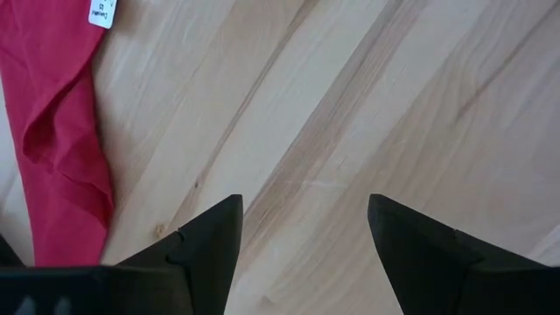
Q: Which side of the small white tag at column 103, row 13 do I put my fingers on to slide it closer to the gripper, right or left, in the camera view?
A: left
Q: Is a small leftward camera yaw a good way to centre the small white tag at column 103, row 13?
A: yes
